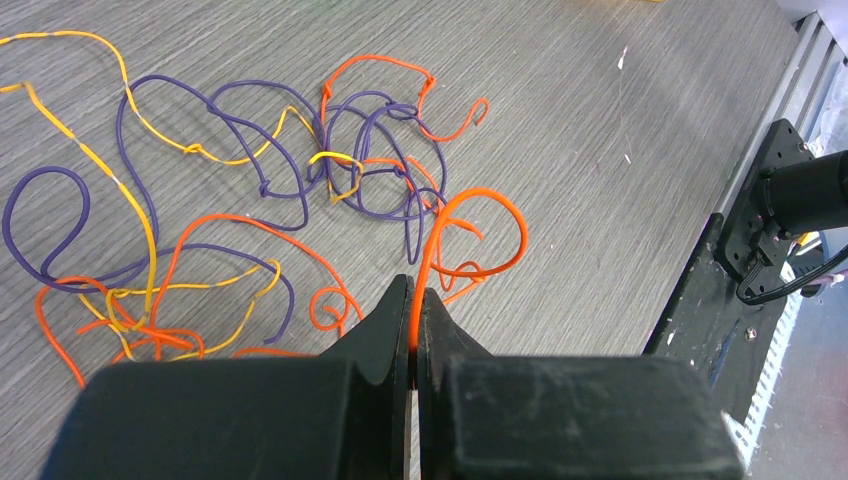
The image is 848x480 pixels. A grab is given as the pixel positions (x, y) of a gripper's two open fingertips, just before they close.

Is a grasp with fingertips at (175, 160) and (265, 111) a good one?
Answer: Yes

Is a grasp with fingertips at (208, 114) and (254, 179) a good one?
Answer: No

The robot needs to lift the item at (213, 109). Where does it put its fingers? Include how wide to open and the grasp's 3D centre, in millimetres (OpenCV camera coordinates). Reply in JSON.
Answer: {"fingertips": [[201, 151], [245, 119]], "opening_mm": 27, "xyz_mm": [-97, -51, 209]}

